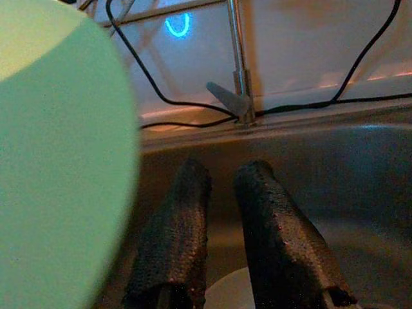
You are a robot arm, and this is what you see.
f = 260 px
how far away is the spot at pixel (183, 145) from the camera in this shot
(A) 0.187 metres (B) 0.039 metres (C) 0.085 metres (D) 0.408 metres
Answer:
D
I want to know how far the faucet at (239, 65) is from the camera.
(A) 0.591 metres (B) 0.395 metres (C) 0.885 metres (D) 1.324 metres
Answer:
B
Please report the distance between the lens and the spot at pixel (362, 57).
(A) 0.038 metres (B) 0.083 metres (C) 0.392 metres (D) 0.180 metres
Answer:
C
